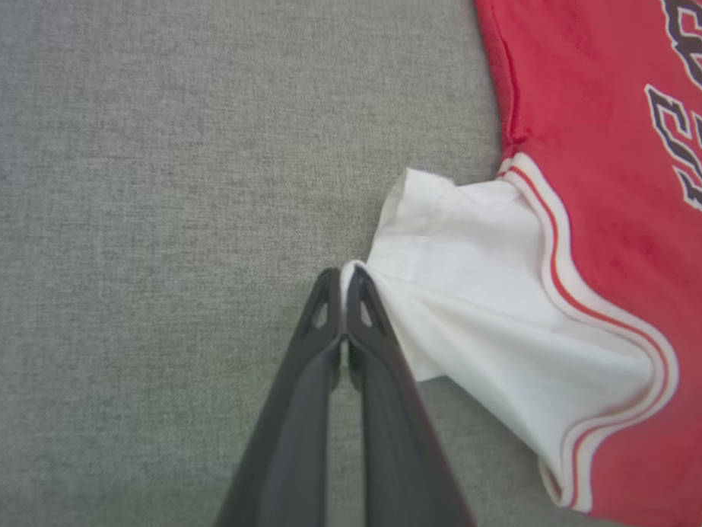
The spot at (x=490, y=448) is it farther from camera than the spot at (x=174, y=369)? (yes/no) Yes.
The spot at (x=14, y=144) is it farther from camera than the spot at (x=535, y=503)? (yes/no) No.
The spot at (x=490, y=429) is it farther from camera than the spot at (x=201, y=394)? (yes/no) Yes.
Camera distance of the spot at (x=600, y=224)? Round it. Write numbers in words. Sixteen centimetres.
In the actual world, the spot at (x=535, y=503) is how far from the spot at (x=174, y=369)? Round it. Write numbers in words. Fourteen centimetres.
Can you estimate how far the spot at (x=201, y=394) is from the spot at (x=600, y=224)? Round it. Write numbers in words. Seventeen centimetres.
